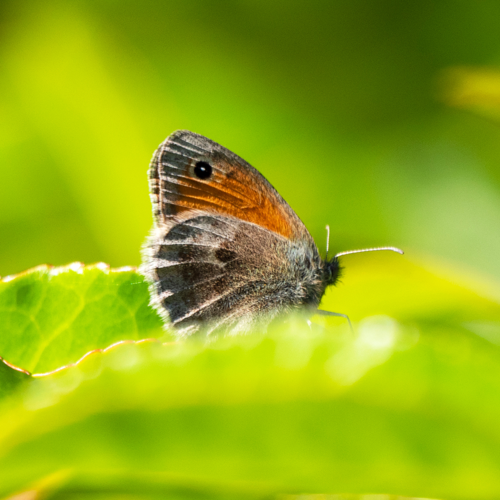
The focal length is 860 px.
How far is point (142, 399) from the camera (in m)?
0.04
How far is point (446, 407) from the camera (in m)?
0.04
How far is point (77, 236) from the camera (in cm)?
11.2
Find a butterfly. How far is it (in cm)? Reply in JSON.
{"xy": [224, 244], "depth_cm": 8.0}
